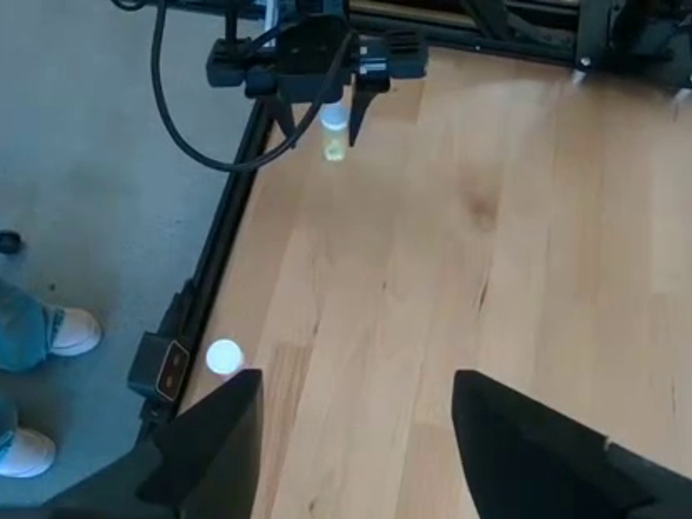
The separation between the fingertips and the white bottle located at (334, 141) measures 17.4 inches.
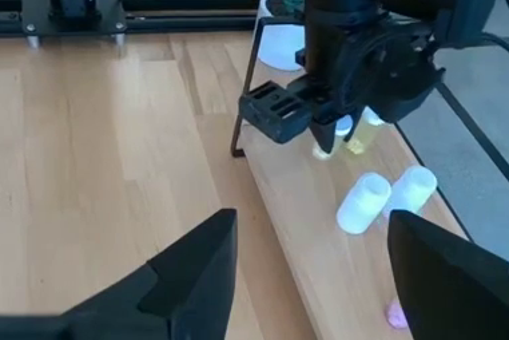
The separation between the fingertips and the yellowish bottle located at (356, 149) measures 15.3 inches.
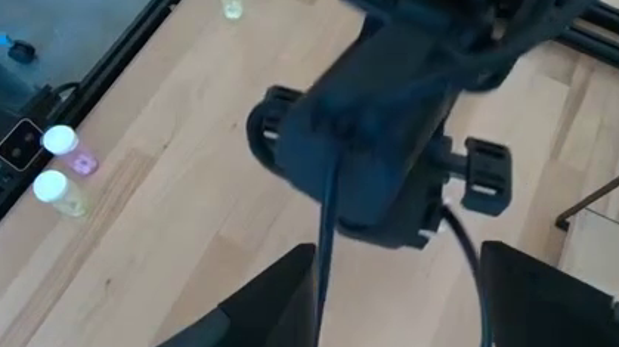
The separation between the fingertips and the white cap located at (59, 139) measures 17.0 inches.
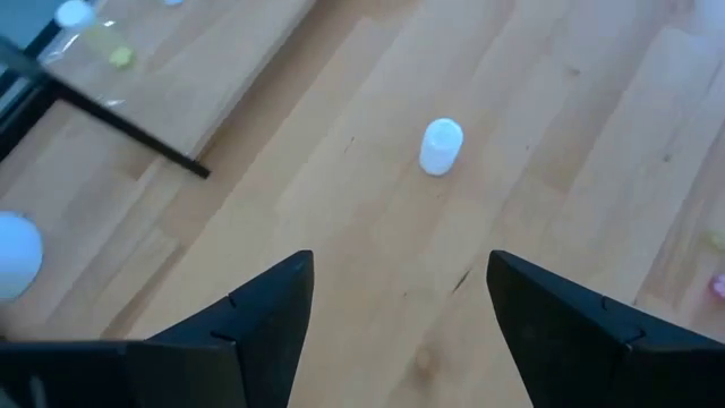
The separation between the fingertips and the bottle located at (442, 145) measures 8.6 inches.
